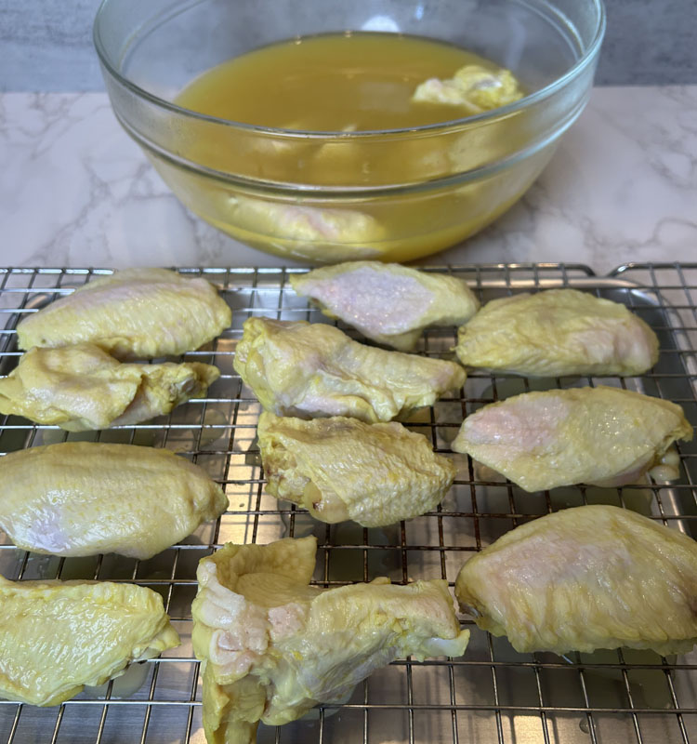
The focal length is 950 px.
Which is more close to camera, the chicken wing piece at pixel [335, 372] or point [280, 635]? point [280, 635]
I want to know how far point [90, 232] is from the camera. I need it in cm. approximately 54.9 centimetres
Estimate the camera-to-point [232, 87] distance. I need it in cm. approximately 52.7 centimetres
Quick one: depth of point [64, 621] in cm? approximately 35.7 centimetres
